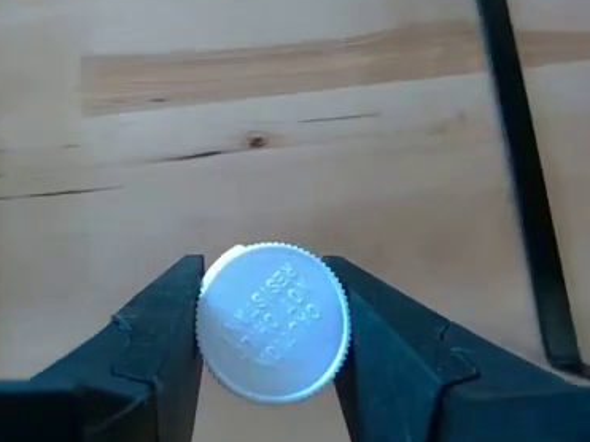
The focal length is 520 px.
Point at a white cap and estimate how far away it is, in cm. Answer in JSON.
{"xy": [272, 309], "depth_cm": 8.4}
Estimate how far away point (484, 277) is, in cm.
17.7
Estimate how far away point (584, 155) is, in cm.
18.3
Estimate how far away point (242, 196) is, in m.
0.19
